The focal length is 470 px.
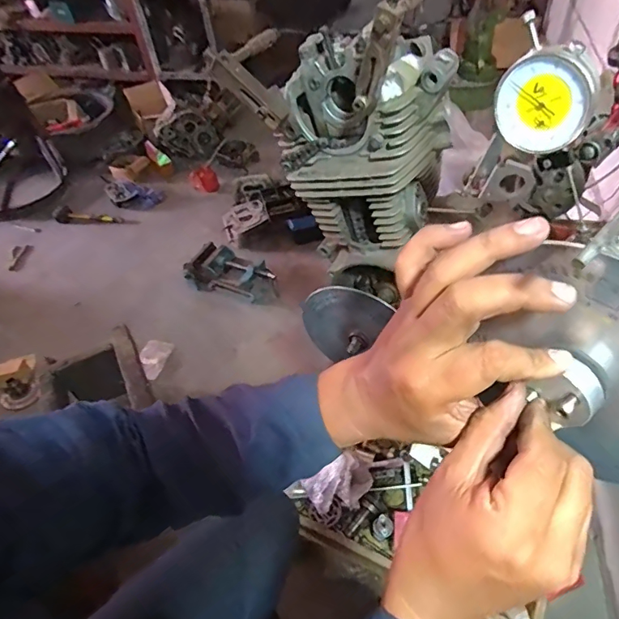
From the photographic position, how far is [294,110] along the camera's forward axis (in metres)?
0.49

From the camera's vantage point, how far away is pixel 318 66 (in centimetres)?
47.5

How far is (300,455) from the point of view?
0.35 m

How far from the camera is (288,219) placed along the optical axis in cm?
189.9

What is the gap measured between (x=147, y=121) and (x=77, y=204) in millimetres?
626

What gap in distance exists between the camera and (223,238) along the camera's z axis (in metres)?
1.98

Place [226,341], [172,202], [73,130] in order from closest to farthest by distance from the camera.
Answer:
[226,341]
[172,202]
[73,130]

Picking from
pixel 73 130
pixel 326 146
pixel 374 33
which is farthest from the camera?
pixel 73 130

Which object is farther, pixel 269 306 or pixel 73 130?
pixel 73 130

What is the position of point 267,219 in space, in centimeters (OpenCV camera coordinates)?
(-16.4, -36.4, 196.2)

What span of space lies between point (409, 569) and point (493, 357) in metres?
0.13

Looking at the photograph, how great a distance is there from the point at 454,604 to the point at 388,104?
0.40m

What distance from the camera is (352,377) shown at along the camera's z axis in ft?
1.04

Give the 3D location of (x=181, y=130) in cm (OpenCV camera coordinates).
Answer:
(-62.6, -87.7, 244.9)

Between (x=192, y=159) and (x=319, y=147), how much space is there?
7.099 feet

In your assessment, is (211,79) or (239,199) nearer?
(239,199)

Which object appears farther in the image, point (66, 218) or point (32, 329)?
point (66, 218)

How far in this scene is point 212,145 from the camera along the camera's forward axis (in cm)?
241.0

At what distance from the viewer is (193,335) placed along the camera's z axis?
175.1 cm

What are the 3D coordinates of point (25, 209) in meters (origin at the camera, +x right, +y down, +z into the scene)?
(-1.290, -0.450, 2.301)

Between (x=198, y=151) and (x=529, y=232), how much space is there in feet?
8.23

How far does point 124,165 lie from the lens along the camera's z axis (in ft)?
8.12

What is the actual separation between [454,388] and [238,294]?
1.56m
